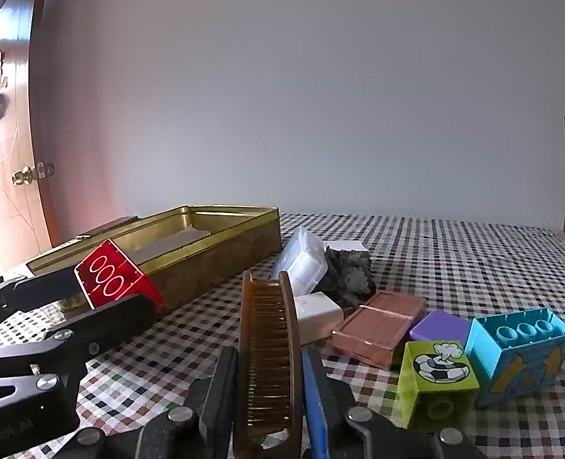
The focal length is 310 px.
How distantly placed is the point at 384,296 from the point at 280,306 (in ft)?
0.38

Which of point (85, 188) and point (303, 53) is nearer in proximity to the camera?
point (303, 53)

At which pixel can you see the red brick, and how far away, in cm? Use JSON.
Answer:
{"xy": [114, 277], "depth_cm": 13.5}

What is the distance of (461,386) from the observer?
0.332 feet

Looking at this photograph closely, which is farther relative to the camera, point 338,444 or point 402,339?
point 402,339

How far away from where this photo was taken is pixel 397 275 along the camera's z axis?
28.6 cm

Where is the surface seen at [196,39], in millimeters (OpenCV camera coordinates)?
(-182, -434, 573)

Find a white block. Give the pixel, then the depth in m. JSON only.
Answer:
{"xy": [316, 317], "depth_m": 0.190}

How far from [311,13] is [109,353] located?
614 mm

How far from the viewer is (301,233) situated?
27.1 cm

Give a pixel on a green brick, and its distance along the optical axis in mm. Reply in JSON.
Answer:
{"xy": [438, 382], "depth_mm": 107}

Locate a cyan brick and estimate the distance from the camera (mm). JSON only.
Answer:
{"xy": [518, 357], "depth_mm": 104}

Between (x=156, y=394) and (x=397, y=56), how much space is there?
22.74 inches

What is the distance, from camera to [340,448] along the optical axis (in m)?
0.06

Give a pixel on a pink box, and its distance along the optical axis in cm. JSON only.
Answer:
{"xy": [378, 327], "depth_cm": 17.6}

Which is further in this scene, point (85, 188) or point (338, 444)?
point (85, 188)

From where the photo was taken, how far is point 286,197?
23.68 inches

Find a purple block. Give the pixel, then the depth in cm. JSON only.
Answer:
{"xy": [438, 327], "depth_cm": 16.5}

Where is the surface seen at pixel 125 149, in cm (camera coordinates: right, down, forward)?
(-41.4, -22.8, 72.6)

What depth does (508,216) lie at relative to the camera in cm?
44.5

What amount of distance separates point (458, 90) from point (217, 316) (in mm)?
518

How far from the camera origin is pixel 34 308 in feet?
0.42

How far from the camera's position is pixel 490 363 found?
0.11m
